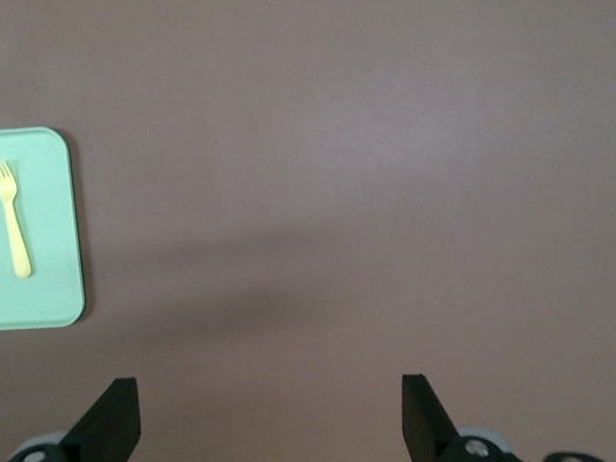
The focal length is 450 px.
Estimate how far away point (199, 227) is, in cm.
59.1
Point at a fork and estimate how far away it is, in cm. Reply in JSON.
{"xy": [11, 224], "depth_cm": 60.0}
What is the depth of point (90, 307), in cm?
60.9
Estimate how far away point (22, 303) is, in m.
0.611
